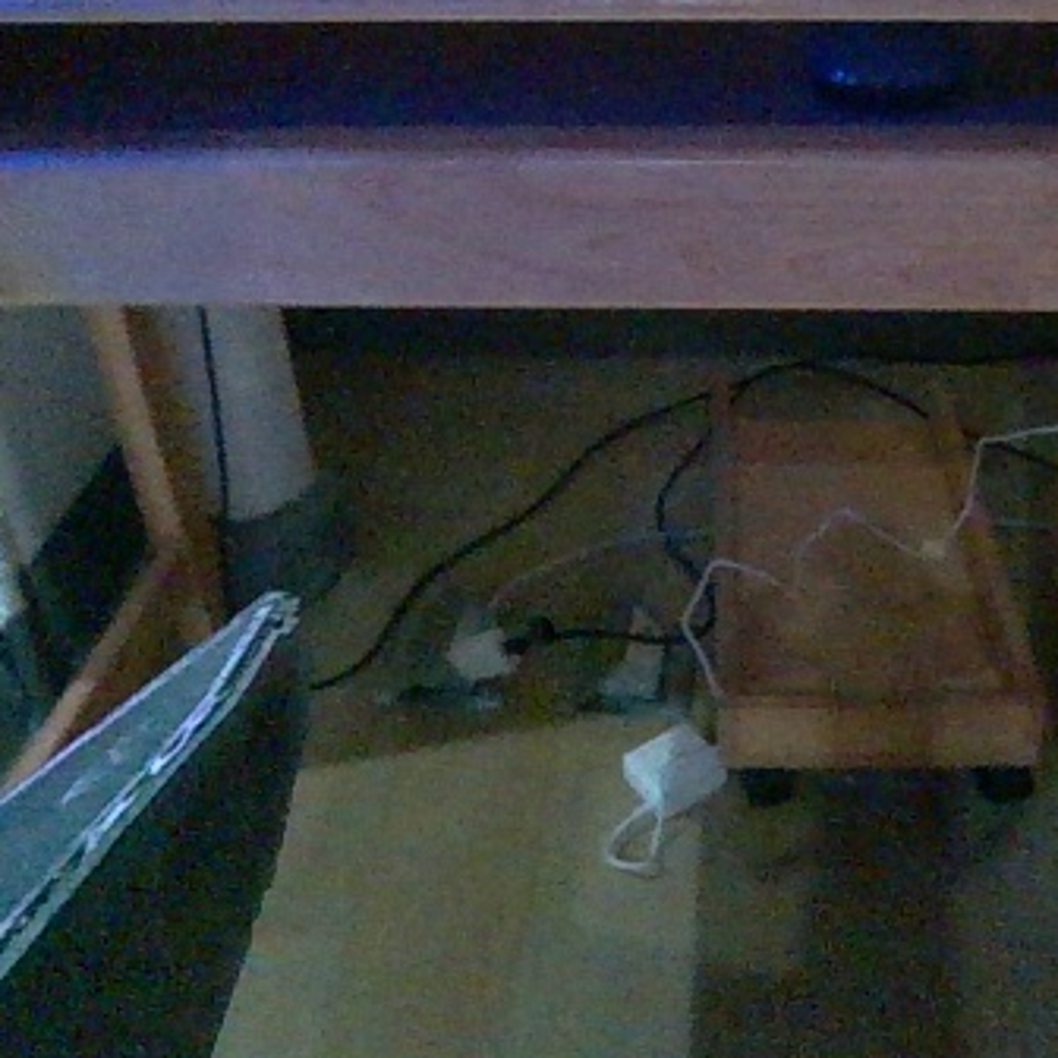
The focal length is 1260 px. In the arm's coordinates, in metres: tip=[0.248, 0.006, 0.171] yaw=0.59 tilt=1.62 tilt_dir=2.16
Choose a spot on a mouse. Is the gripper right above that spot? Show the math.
Mouse: pixel (892, 67)
Where the gripper would land: (804, 645)
Offset right in the image ≈ 0.043 m
Offset up in the image ≈ 0.271 m
Image right, in the arm's axes = (cos(yaw), sin(yaw)) = (cos(0.59), sin(0.59)) = (0.831, 0.556)
Image up, in the arm's axes = (-sin(yaw), cos(yaw)) = (-0.556, 0.831)
Move = offset right · image right + offset up · image up = 0.043 · (0.831, 0.556) + 0.271 · (-0.556, 0.831) = (-0.115, 0.249) m
New position = tip + move = (0.248, 0.006) + (-0.115, 0.249) = (0.133, 0.255) m
Length of the move = √((-0.115)² + 0.249²) = 0.274 m
Lined up (within 0.02 m)? 0.274 ≥ 0.02, so no
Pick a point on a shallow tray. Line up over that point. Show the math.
Shallow tray: pixel (517, 218)
Where the gripper would land: (804, 645)
Offset right in the image ≈ -0.062 m
Offset up in the image ≈ 0.246 m
Image right, in the arm's axes = (cos(yaw), sin(yaw)) = (cos(0.59), sin(0.59)) = (0.831, 0.556)
Image up, in the arm's axes = (-sin(yaw), cos(yaw)) = (-0.556, 0.831)
Move = offset right · image right + offset up · image up = -0.062 · (0.831, 0.556) + 0.246 · (-0.556, 0.831) = (-0.188, 0.170) m
New position = tip + move = (0.248, 0.006) + (-0.188, 0.170) = (0.060, 0.176) m
Length of the move = √((-0.188)² + 0.170²) = 0.253 m
Lined up before moving (within 0.02 m)? 0.253 ≥ 0.02, so no
